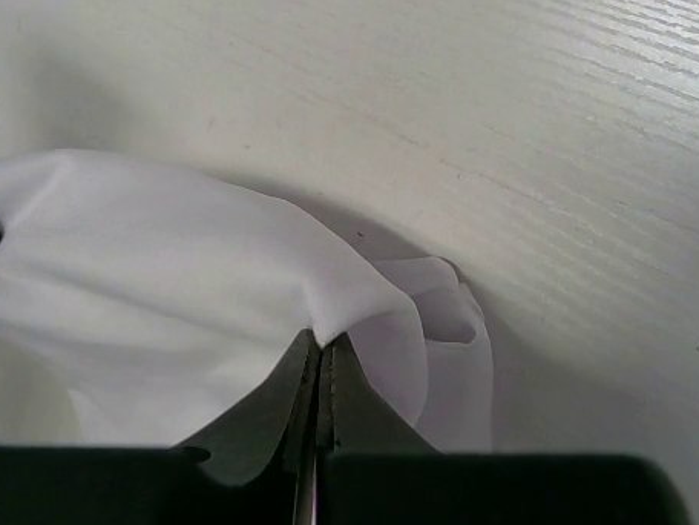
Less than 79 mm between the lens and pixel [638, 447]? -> no
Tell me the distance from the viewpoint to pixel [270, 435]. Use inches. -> 3.2 in
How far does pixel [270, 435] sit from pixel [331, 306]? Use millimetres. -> 67 mm
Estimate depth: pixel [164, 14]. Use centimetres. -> 27.2 cm
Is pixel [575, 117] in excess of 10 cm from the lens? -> yes
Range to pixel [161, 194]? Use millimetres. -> 204 mm
